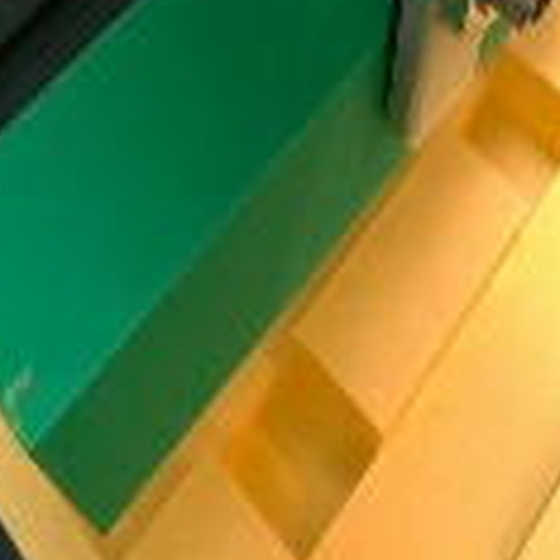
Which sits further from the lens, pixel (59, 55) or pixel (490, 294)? The more distant is pixel (59, 55).
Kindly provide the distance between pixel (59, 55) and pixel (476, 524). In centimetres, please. ~21.9 centimetres
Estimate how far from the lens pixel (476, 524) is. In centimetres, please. I'd estimate 20.5 centimetres.
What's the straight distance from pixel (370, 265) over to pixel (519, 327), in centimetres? roughly 4.6 centimetres
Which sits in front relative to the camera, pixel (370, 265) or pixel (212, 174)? It looks like pixel (212, 174) is nearer.
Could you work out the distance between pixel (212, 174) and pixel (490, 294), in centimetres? 13.3 centimetres
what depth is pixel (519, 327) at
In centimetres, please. Around 22.1 centimetres.
